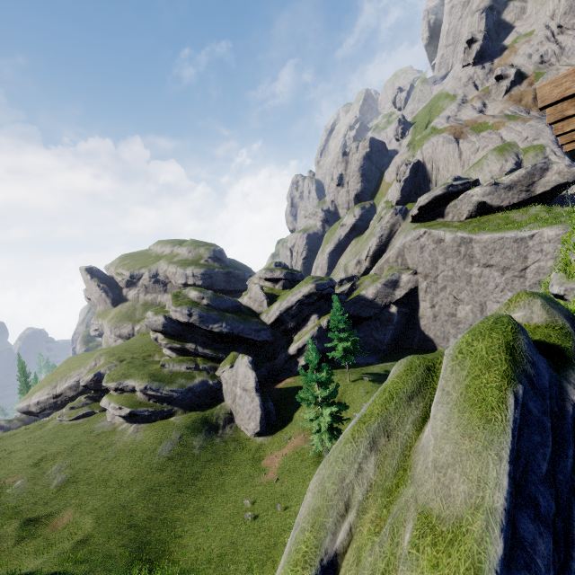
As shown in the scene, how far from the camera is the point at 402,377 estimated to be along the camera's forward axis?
555cm

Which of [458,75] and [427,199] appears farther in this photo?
[458,75]

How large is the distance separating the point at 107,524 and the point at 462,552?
95.3 feet

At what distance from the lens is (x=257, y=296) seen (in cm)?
4631

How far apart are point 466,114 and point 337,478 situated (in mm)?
86072

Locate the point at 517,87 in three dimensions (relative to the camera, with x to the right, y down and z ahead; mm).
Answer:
(51150, -44370, 63812)

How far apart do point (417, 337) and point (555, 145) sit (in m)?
39.0

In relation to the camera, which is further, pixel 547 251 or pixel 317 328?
pixel 317 328

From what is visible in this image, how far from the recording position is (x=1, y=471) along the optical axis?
94.3 feet

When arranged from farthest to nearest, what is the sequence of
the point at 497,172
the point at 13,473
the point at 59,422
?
1. the point at 497,172
2. the point at 59,422
3. the point at 13,473

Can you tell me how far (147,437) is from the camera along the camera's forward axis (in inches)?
1241

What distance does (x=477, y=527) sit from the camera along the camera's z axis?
2.91 m

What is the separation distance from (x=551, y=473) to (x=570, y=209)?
1633 inches

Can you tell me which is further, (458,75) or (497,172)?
(458,75)

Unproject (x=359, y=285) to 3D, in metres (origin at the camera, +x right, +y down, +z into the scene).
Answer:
(12.33, -0.38, 49.03)

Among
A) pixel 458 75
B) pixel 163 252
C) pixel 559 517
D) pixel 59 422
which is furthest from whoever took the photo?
pixel 458 75

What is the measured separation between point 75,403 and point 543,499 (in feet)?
171

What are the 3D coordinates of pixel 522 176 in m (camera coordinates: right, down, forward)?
(30.72, -14.51, 37.59)

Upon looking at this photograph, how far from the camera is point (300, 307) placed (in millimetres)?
41344

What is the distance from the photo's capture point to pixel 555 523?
3.06 m

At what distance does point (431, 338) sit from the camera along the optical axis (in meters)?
42.9

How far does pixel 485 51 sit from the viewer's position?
76.5 meters

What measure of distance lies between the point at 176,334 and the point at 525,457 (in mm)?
43275
